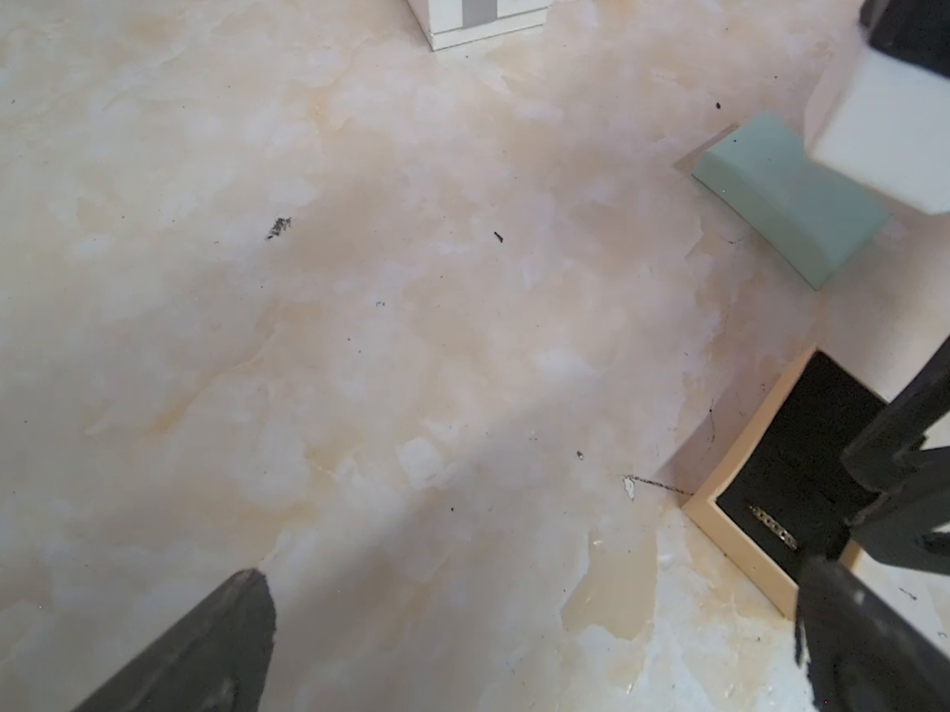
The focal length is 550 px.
Right now, the box at [483, 2] is 11.0 inches from the gripper tips.
